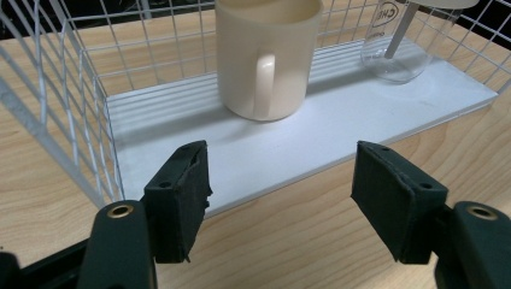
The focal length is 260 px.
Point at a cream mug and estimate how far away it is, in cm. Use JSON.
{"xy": [266, 28], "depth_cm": 17.1}
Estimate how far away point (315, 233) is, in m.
0.193
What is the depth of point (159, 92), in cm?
25.7
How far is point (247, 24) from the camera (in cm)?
17.2
